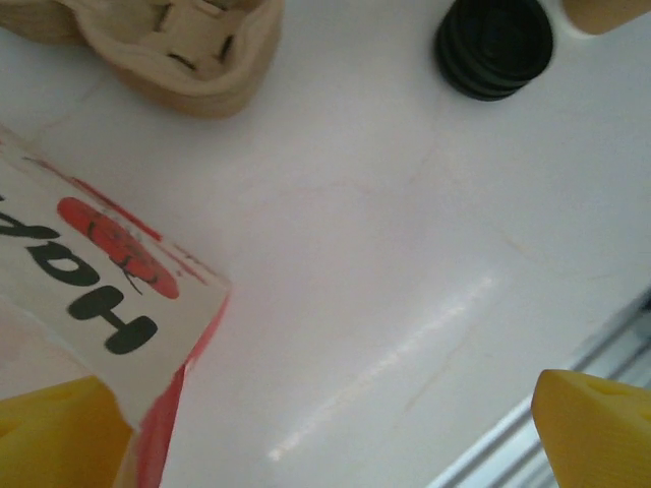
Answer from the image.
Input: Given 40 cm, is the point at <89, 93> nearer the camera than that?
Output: Yes
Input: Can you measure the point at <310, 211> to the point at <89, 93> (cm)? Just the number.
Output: 18.9
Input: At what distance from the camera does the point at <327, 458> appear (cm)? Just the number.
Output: 32.4
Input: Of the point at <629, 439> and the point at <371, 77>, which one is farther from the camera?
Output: point at <371, 77>
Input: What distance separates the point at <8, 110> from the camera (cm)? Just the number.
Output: 28.8
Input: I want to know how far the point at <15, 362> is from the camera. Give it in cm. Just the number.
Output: 28.5
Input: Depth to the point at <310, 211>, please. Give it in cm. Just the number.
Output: 32.5
